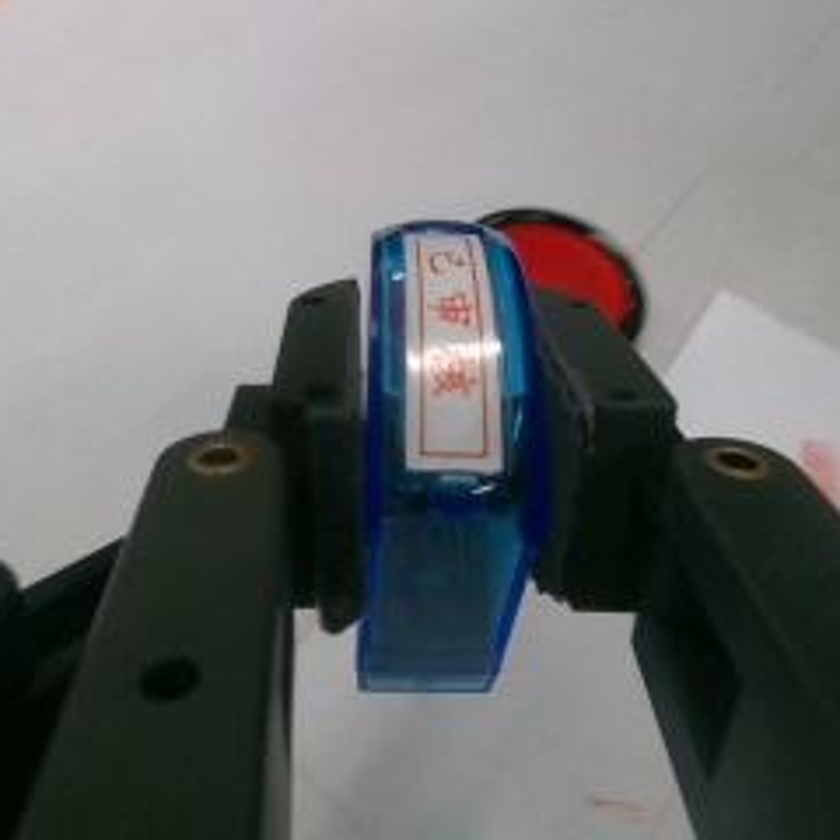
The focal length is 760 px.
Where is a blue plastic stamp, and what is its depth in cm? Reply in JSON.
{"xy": [453, 428], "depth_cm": 9.6}
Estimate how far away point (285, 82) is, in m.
0.321
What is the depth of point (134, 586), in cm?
6.2
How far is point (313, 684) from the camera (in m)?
0.186
